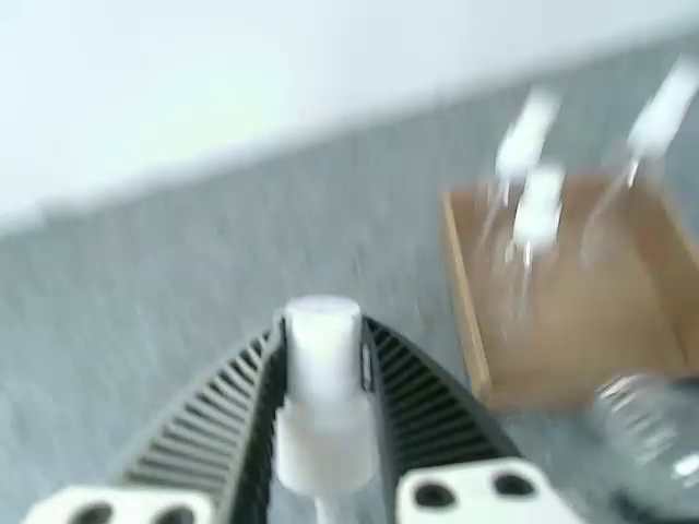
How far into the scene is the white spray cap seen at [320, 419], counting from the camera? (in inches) around 5 in
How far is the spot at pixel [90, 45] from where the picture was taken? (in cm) around 38 cm
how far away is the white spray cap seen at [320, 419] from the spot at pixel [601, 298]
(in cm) around 33 cm
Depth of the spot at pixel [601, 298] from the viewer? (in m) around 0.39 m
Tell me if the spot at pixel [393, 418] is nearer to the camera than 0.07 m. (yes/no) no
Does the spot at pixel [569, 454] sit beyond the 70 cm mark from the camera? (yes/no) no
